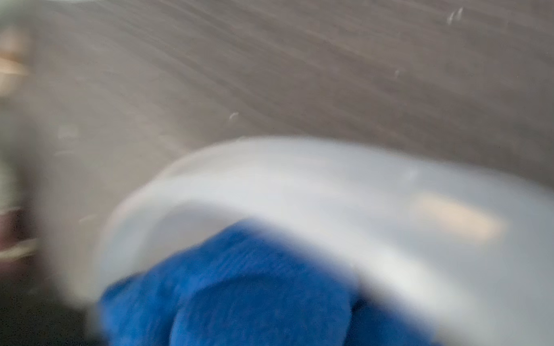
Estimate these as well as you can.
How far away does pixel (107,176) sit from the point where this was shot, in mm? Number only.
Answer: 216
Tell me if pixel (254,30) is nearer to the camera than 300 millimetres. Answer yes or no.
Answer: yes
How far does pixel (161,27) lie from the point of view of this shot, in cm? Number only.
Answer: 18.1
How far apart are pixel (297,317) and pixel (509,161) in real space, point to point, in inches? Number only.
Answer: 3.7
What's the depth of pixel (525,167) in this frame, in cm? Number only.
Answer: 9.0
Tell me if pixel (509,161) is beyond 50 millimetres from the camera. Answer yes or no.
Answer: yes
